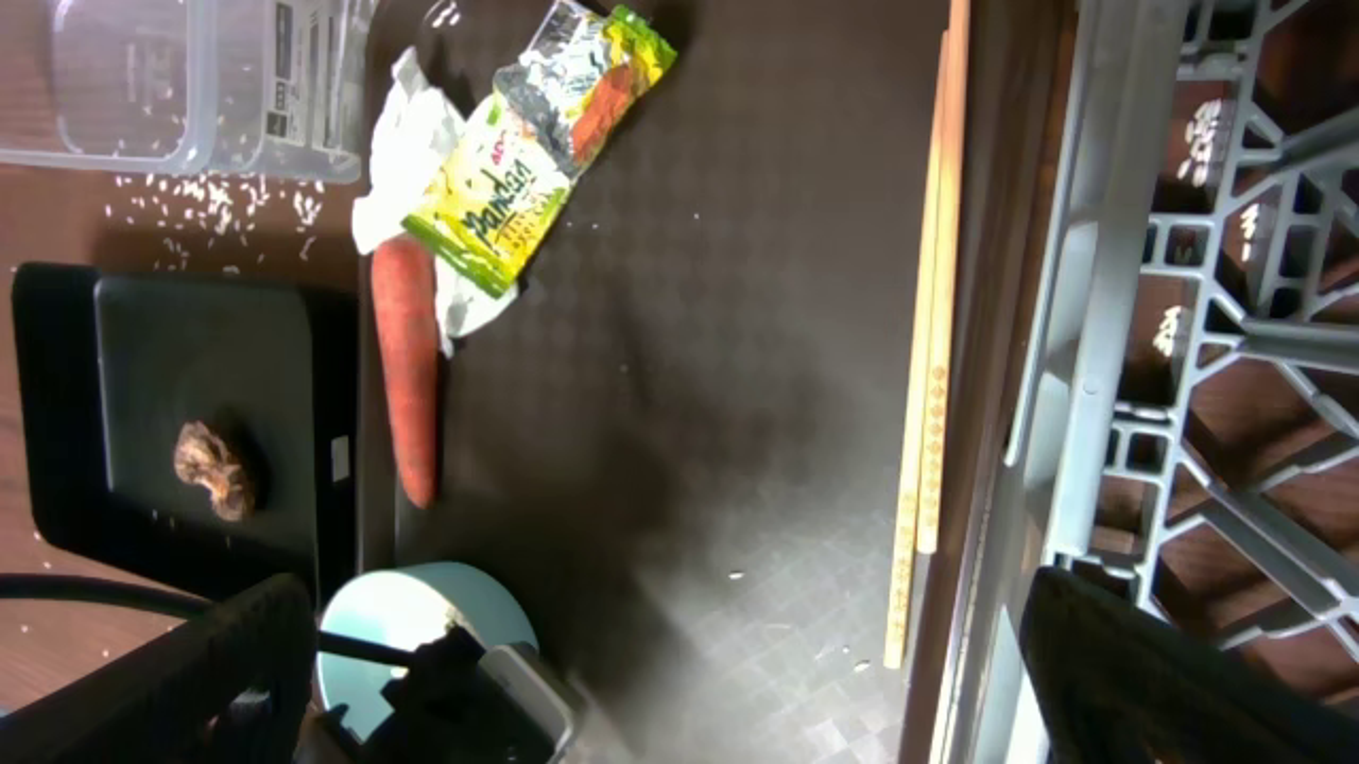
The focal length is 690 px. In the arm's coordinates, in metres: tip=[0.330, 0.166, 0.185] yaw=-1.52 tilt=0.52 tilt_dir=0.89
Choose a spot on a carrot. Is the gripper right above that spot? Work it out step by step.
Carrot: pixel (404, 264)
Spot straight below the gripper: (867, 428)
Error right in the image ≈ -0.209 m
Error up in the image ≈ 0.067 m
Image right, in the arm's axes = (cos(yaw), sin(yaw)) = (cos(-1.52), sin(-1.52)) = (0.051, -0.999)
Image up, in the arm's axes = (-sin(yaw), cos(yaw)) = (0.999, 0.051)
Move = error right * image right + error up * image up = -0.209 * (0.051, -0.999) + 0.067 * (0.999, 0.051) = (0.056, 0.212) m
New position = tip + move = (0.330, 0.166) + (0.056, 0.212) = (0.386, 0.378) m
Length of the move = sqrt(0.056^2 + 0.212^2) = 0.219 m
Lined up (within 0.02 m)? 0.219 >= 0.02, so no
